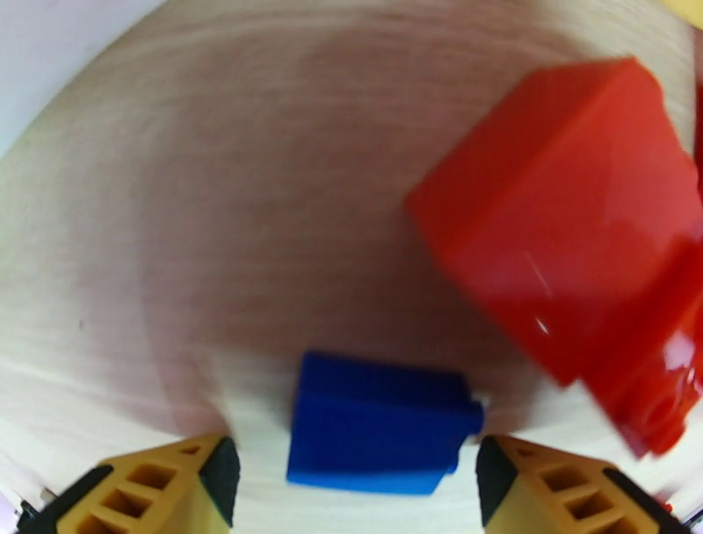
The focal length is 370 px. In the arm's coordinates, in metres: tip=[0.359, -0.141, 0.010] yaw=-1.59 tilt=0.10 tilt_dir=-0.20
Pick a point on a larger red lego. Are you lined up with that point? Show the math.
Larger red lego: pixel (561, 255)
Going straight down, the gripper lands at: (363, 455)
Gap right in the image ~ 0.021 m
Gap up in the image ~ 0.066 m
Image right, in the arm's axes = (cos(yaw), sin(yaw)) = (cos(-1.59), sin(-1.59)) = (-0.019, -1.000)
Image up, in the arm's axes = (-sin(yaw), cos(yaw)) = (1.000, -0.019)
Move = gap right * image right + gap up * image up = 0.021 * (-0.019, -1.000) + 0.066 * (1.000, -0.019) = (0.066, -0.022) m
New position = tip + move = (0.359, -0.141) + (0.066, -0.022) = (0.425, -0.163) m
Length of the move = sqrt(0.066**2 + (-0.022)**2) = 0.070 m
Lined up (within 0.02 m)? 0.070 >= 0.02, so no
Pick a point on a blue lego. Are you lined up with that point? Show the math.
Blue lego: pixel (379, 432)
Going straight down, the gripper lands at: (363, 455)
Gap right in the image ~ 0.002 m
Gap up in the image ~ 0.022 m
Image right, in the arm's axes = (cos(yaw), sin(yaw)) = (cos(-1.59), sin(-1.59)) = (-0.019, -1.000)
Image up, in the arm's axes = (-sin(yaw), cos(yaw)) = (1.000, -0.019)
Move = gap right * image right + gap up * image up = 0.002 * (-0.019, -1.000) + 0.022 * (1.000, -0.019) = (0.022, -0.002) m
New position = tip + move = (0.359, -0.141) + (0.022, -0.002) = (0.381, -0.143) m
Length of the move = sqrt(0.022**2 + (-0.002)**2) = 0.022 m
Lined up (within 0.02 m)? 0.022 >= 0.02, so no
